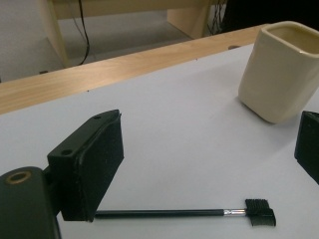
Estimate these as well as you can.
To fit around the cream square cup located at column 287, row 70, the fingers should spread 9.7cm.
